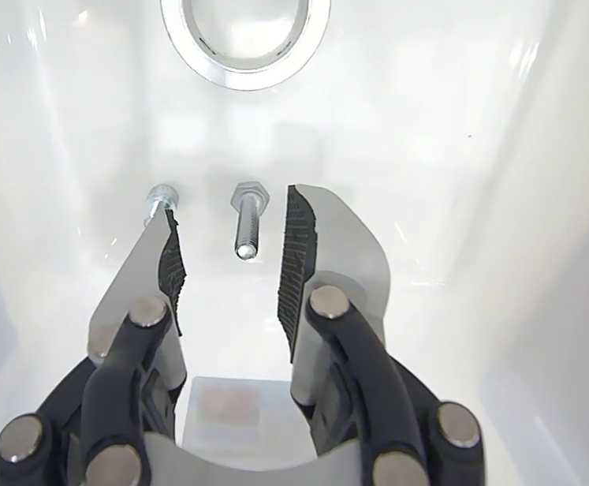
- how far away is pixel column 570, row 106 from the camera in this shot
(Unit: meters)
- 0.143 meters
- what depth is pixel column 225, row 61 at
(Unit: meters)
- 0.122 meters
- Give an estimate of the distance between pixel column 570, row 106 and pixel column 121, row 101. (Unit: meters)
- 0.168 meters
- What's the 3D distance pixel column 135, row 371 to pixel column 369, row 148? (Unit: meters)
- 0.112 meters
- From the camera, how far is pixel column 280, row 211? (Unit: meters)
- 0.158 meters
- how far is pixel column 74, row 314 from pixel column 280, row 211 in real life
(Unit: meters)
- 0.113 meters
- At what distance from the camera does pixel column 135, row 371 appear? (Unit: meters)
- 0.073 meters
